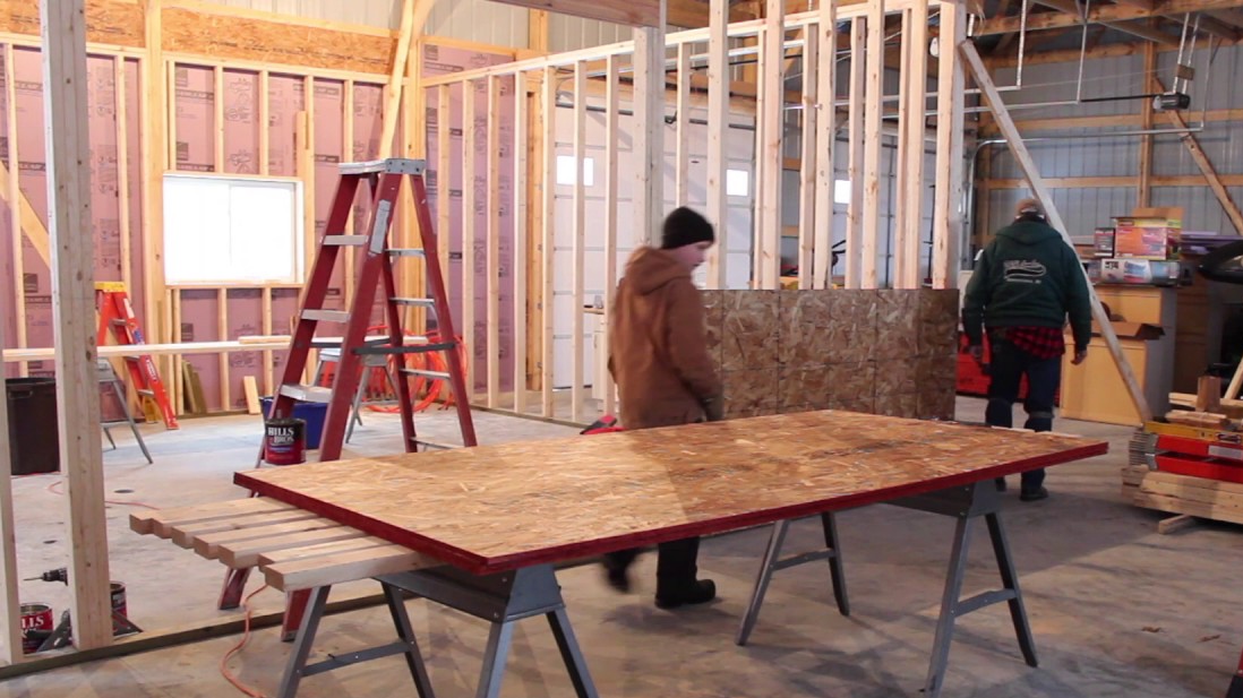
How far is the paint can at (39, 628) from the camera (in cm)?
409.8
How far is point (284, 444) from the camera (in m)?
4.69
